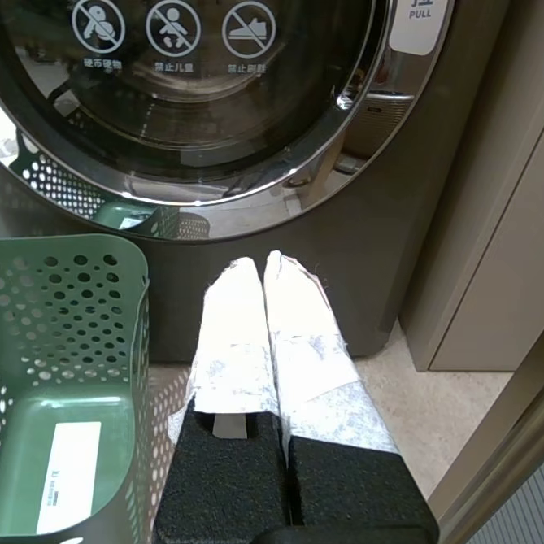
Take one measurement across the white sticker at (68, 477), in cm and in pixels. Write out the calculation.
Physical size ~ 7.2 cm
Opposite edges: (46, 474), (95, 481)
Size in the image = sqrt((95 - 46)**2 + (481 - 474)**2) = 49 px
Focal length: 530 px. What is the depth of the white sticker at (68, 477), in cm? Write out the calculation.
Depth = focal length * physical size / size in the image = 530 * 7.2 / 49 = 77.9 cm
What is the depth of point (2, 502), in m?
0.726
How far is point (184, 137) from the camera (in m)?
0.598
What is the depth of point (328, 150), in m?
0.592
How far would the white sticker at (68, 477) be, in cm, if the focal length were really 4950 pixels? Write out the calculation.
Depth = focal length * physical size / size in the image = 4950 * 7.2 / 49 = 727.3 cm
